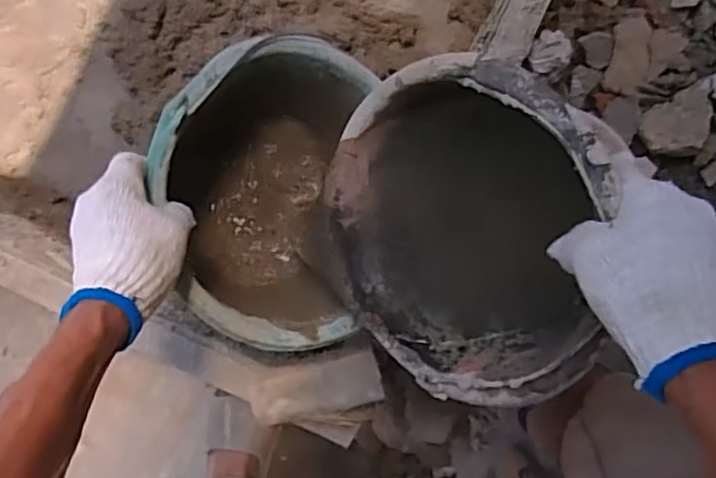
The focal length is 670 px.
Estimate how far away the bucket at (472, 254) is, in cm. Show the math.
Edges: (476, 52), (476, 406)
Physical size: about 28.8 cm
Size in pixels = 406 - 52 = 354 px
Distance from the camera = focal length * physical size / size in pixels = 670 * 28.8 / 354 = 54.5 cm
